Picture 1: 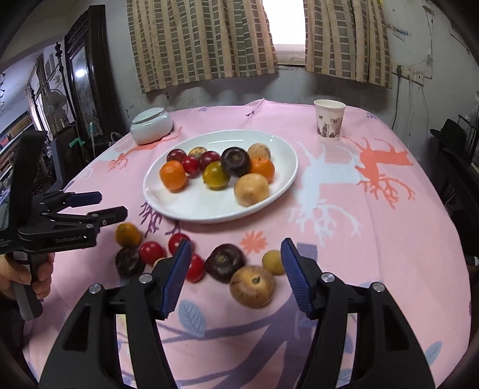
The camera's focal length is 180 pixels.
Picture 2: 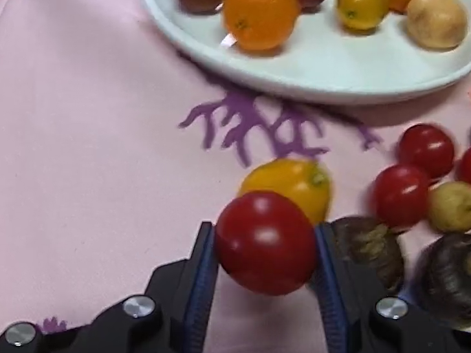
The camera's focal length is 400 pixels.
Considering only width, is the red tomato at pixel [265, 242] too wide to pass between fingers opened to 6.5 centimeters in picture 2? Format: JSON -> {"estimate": false}
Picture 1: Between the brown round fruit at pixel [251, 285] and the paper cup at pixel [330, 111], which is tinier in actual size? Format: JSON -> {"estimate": "brown round fruit"}
